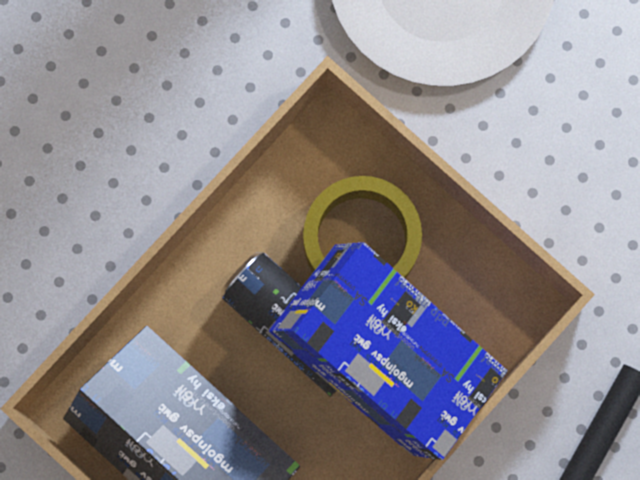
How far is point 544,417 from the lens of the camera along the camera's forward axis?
6.038 feet

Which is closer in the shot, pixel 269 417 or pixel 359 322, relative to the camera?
pixel 359 322

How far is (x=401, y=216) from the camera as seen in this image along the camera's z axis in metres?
1.83

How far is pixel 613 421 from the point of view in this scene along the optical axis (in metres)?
1.81

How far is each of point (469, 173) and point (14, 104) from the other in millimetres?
401

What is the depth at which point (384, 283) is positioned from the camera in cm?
173.3

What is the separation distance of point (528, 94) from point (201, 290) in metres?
0.33

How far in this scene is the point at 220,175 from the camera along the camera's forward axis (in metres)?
1.79

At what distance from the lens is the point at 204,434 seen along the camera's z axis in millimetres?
1762

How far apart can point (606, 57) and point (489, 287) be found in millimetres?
229

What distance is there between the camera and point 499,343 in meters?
1.85

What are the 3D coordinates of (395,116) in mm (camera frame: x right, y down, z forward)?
(63, -103, 1798)

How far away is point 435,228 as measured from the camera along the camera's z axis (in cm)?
185.8

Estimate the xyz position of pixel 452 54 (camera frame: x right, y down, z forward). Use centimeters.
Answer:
(11.5, -16.2, 187.2)

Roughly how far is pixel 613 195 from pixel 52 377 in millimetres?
508

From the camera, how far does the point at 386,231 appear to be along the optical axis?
6.095ft

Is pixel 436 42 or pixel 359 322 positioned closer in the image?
pixel 359 322

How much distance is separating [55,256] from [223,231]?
0.481 feet

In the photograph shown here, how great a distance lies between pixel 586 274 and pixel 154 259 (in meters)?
0.37

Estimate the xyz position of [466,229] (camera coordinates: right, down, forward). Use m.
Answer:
(0.127, -0.009, 1.858)
